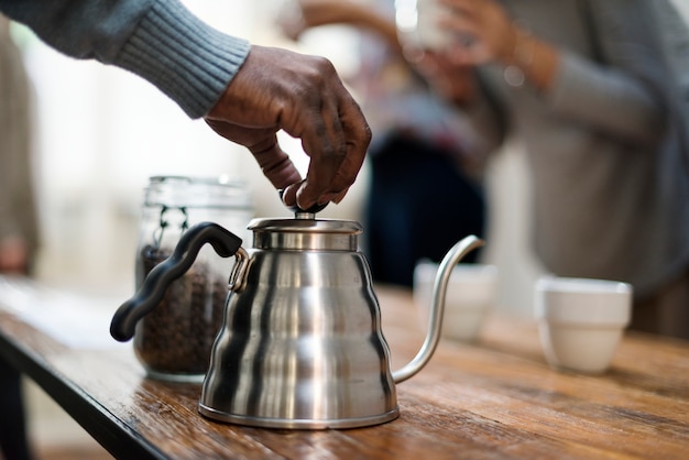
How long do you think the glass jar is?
16.5 cm
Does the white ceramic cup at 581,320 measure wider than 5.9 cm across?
yes
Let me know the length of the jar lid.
8.9 cm
